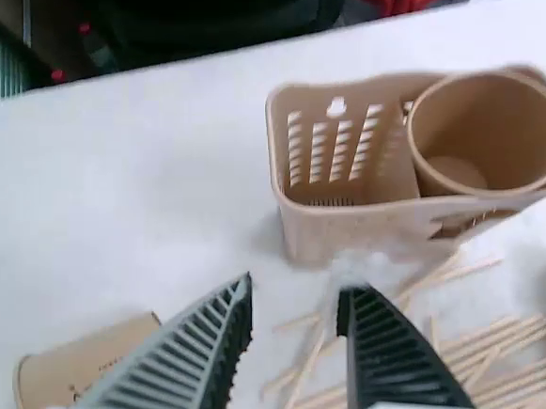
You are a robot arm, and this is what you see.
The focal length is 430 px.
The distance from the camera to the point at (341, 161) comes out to 0.313 meters.
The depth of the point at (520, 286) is 0.323 meters.
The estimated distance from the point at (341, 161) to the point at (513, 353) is 0.187 meters.
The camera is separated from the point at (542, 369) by 0.312 meters.
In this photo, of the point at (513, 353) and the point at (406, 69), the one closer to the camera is the point at (513, 353).
